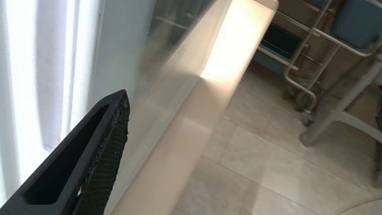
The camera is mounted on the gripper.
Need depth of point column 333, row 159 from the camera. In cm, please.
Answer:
Its depth is about 195.4 centimeters.
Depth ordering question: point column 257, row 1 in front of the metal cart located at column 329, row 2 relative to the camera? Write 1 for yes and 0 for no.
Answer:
1
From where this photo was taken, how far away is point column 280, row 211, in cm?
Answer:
It's about 157.0 centimeters away.
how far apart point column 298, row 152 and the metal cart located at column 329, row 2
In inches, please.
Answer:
That's roughly 32.4 inches.
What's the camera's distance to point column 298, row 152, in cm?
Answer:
Point column 298, row 152 sits about 188.3 centimeters away.
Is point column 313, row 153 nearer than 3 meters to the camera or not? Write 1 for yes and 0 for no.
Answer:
1
